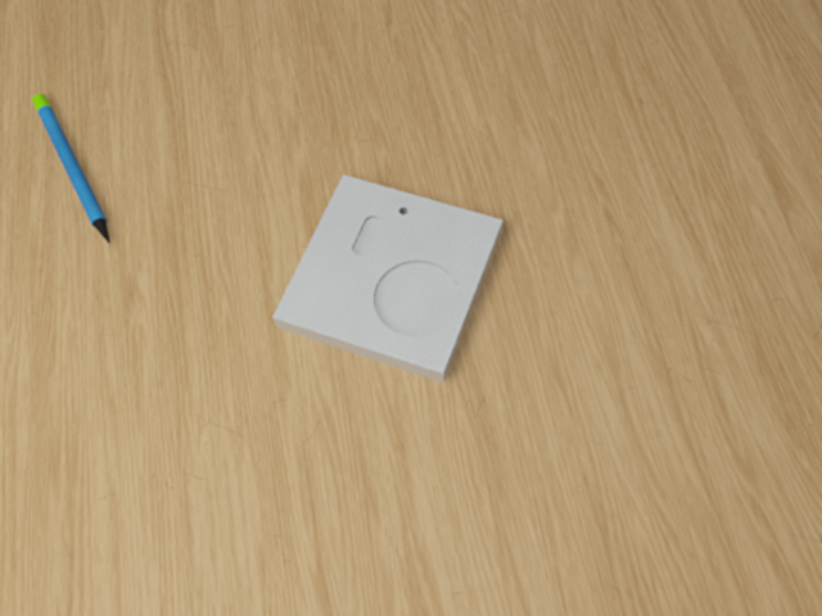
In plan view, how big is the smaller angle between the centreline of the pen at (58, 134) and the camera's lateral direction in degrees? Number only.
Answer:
60
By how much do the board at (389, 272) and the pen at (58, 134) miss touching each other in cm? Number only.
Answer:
13
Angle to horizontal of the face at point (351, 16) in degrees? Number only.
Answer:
0
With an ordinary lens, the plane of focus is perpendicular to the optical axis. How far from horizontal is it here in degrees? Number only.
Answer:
27
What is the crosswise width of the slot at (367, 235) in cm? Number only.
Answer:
1
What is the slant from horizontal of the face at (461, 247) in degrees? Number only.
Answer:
0
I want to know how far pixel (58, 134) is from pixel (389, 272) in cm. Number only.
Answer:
26
